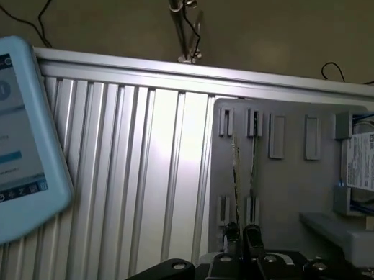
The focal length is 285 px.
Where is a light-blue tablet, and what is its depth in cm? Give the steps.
Position in the image: (10, 133)
Opposite edges: (30, 46), (30, 232)
Span in pixels = 232 - 46 = 186 px
Physical span ≈ 21.7 cm
Depth = focal length * physical span / span in pixels = 285 * 21.7 / 186 = 33.2 cm
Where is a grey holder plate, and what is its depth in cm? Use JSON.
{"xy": [276, 184], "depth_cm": 36.2}
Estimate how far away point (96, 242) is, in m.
0.36
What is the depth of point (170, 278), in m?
0.09
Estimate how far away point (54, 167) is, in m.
0.32
